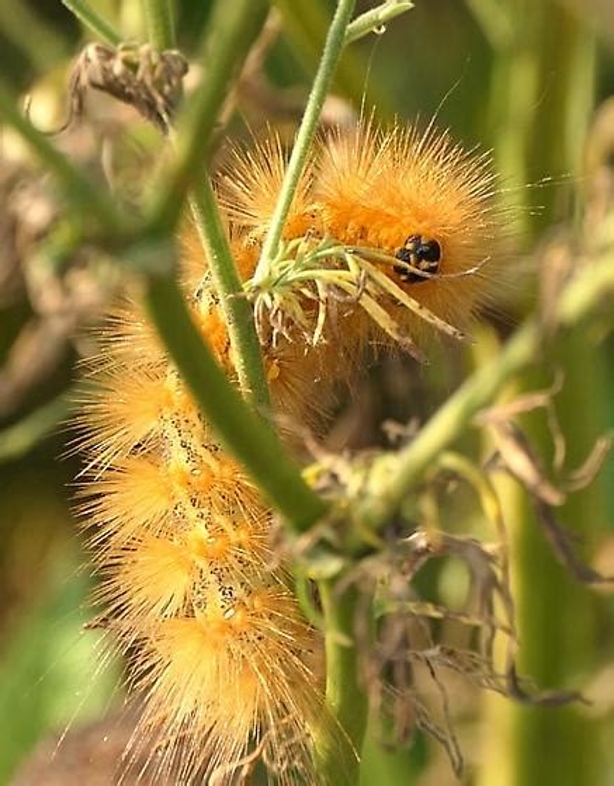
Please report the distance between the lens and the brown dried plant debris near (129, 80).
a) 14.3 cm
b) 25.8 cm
a) 14.3 cm
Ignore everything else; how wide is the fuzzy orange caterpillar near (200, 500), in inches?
0.7 in
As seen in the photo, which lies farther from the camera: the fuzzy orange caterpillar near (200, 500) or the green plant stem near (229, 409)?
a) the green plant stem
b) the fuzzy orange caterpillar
b) the fuzzy orange caterpillar
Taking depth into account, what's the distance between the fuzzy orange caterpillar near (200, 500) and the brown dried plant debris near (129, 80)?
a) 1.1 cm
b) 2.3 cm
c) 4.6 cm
c) 4.6 cm
